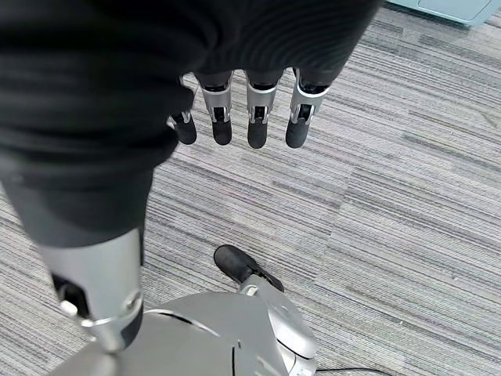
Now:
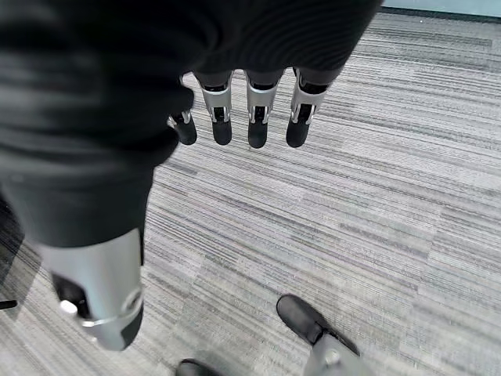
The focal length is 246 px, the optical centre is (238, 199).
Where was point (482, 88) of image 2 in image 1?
[391, 66]
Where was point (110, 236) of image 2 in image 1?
on the gripper
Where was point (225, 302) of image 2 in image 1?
[162, 258]
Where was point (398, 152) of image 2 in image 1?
[322, 118]
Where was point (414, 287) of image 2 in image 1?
[328, 233]
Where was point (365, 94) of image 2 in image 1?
hidden
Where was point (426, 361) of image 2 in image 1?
[334, 290]
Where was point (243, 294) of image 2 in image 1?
[181, 249]
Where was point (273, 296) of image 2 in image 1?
[211, 248]
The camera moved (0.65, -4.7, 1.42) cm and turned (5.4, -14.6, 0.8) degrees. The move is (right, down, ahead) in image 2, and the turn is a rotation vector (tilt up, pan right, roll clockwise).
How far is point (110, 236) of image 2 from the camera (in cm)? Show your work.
In image 1: it moves with the camera, so can't triangulate
Estimated depth ≈ 7.0 cm
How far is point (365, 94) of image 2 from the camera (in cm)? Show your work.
In image 1: hidden, so can't triangulate
Estimated depth ≈ 59.9 cm
